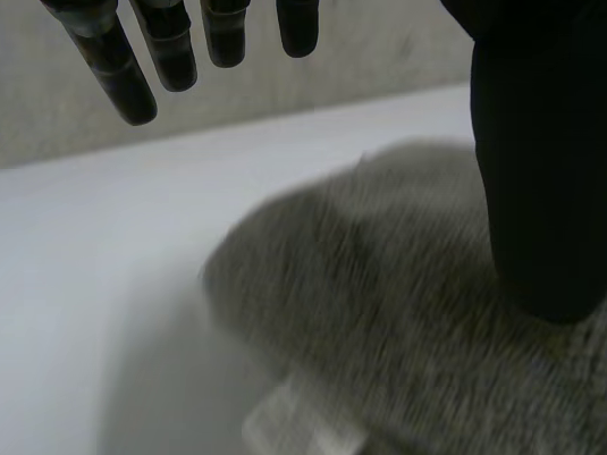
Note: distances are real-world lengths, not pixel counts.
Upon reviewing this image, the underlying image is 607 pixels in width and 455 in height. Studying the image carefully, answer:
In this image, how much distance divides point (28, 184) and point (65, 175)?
39 mm

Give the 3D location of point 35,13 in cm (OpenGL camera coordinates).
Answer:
(-32.5, 26.1, -54.5)

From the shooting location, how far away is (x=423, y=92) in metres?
0.72

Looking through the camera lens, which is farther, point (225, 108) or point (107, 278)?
point (225, 108)

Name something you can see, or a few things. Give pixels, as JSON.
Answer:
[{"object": "white label", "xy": [298, 435]}, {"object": "towel", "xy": [428, 325]}]

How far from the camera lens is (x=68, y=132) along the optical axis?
60.8cm

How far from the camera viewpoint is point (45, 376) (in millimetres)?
276

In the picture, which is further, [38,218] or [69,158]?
[69,158]

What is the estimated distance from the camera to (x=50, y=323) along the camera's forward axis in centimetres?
30.8

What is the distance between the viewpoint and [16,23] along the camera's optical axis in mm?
544

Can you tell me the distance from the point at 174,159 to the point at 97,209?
0.14 meters

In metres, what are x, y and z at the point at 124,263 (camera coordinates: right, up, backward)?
(-0.144, -0.029, -0.361)

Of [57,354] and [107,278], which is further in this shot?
[107,278]

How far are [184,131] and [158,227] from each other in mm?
288

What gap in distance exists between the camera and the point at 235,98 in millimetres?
652

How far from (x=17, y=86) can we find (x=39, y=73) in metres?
0.03

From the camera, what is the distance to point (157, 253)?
370mm

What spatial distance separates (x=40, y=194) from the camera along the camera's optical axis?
47.7 cm
